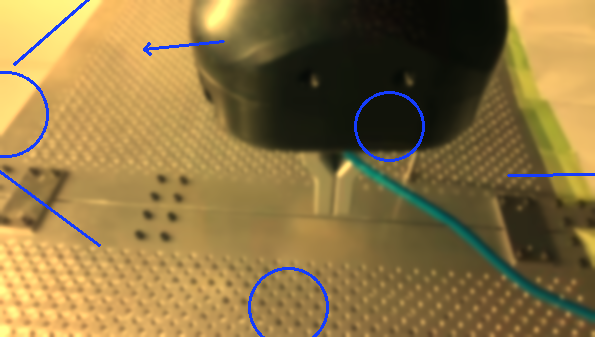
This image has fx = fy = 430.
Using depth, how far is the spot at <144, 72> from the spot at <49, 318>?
~435 millimetres
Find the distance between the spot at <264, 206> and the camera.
~551 millimetres
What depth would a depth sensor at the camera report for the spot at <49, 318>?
~449 millimetres
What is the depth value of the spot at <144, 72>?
~732 millimetres
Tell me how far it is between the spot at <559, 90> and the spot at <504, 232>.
~346 millimetres
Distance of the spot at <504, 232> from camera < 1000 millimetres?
yes
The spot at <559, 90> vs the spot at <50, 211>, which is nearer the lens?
the spot at <50, 211>
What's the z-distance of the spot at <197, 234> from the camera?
~521 millimetres
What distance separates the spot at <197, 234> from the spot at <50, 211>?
~189 millimetres
